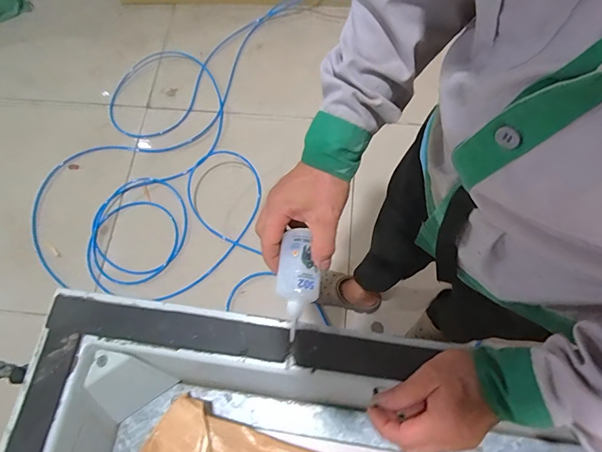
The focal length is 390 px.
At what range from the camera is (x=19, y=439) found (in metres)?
0.40

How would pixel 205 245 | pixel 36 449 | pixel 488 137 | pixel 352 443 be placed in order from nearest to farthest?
pixel 488 137, pixel 36 449, pixel 352 443, pixel 205 245

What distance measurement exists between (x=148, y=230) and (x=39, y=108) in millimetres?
689

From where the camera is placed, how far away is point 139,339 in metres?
0.43

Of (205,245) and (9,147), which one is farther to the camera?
(9,147)

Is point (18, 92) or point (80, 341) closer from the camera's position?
point (80, 341)

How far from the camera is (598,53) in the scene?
6.60 inches

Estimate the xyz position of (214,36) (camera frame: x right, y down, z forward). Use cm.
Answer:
(-35.3, -76.7, 158.9)

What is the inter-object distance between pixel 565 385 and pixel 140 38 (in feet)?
5.70

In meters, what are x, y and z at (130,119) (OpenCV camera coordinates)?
(-0.649, -0.405, 1.489)

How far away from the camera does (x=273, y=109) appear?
1501mm

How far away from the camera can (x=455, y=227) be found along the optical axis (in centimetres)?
38.8

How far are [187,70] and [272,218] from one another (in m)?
1.35

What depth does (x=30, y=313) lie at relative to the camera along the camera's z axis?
1.31 m

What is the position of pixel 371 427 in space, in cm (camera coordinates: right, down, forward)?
(8.4, 24.1, 46.8)

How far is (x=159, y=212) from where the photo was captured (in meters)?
1.33

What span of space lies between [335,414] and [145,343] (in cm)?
23.8

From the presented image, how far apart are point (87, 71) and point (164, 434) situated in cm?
152.9

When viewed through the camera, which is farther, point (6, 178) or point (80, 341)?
point (6, 178)

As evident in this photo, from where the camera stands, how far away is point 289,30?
1595 mm

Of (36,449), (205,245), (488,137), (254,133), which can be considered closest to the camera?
(488,137)

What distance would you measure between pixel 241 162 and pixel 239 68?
0.41 m

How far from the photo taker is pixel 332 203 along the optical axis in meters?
0.40
